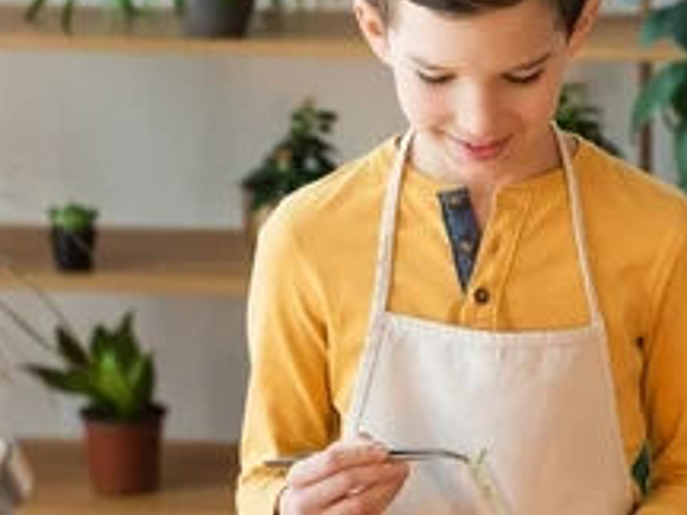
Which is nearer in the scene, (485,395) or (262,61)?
(485,395)

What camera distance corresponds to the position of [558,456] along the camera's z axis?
2.11 metres

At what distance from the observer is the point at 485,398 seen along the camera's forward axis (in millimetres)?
2097

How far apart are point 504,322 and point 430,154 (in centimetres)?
19

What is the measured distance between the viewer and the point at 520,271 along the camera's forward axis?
83.3 inches

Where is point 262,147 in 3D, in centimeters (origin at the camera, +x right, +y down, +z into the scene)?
(-16, -22, 419)

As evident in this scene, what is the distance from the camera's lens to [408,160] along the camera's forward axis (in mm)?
2153

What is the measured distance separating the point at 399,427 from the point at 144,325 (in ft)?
7.34

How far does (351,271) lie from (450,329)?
12 centimetres

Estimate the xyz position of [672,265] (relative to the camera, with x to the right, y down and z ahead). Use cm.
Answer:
(33, 1, 211)

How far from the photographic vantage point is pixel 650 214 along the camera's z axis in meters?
2.13

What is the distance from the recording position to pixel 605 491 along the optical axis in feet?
6.99

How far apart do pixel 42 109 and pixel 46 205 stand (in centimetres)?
19

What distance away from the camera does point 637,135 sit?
4062 millimetres

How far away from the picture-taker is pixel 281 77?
164 inches

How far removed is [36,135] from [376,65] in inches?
27.2

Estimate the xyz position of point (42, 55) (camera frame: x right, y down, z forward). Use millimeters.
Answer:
(-583, -395, 4206)

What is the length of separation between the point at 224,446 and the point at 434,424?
7.14ft

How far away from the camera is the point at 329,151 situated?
3991 millimetres

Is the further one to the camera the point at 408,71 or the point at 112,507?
the point at 112,507

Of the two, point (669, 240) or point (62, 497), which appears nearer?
point (669, 240)
